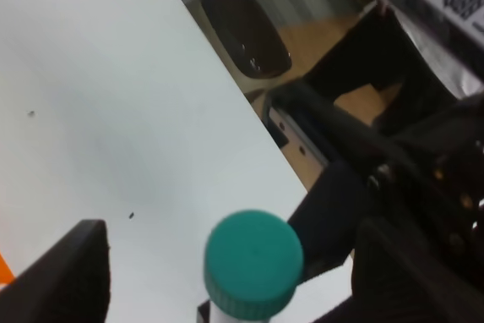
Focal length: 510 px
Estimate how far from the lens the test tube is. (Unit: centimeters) 10.6 cm
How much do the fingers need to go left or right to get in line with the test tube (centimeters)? Right by 0.4 cm
